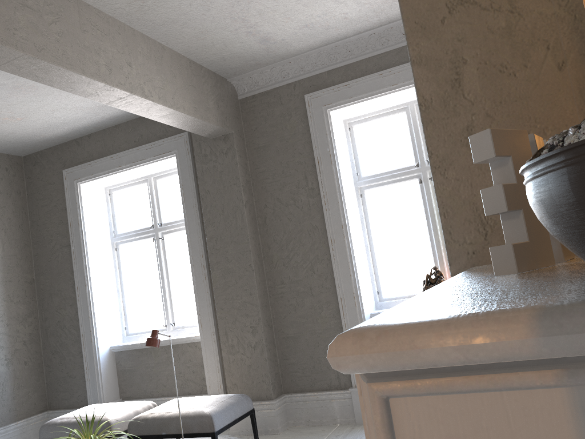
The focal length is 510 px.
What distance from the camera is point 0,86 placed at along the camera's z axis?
167 inches

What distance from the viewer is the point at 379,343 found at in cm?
23

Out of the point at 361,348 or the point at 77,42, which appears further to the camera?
the point at 77,42

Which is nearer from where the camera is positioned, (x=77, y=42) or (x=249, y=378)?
(x=77, y=42)

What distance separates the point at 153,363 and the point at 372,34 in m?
4.06

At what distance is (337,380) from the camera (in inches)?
177

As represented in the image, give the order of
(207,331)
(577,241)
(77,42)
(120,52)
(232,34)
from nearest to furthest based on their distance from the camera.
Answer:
1. (577,241)
2. (77,42)
3. (120,52)
4. (232,34)
5. (207,331)

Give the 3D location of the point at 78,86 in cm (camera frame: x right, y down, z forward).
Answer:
(-154, -86, 329)

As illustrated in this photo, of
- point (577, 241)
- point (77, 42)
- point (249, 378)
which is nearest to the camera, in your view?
point (577, 241)

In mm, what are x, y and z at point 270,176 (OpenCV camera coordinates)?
(-418, -406, 4828)

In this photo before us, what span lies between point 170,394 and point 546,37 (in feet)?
17.9

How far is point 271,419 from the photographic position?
14.7 feet

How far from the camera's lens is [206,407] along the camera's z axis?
3.85m

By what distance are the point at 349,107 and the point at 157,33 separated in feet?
5.70

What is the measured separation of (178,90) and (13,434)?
13.6ft

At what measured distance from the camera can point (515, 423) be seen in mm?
229

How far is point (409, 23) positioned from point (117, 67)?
3.04m

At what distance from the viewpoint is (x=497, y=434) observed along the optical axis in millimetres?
231

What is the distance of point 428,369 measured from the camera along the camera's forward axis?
245 millimetres

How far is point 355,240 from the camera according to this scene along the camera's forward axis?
458 centimetres

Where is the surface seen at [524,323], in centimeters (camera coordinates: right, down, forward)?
(9, 4, 21)

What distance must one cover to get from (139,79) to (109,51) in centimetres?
28
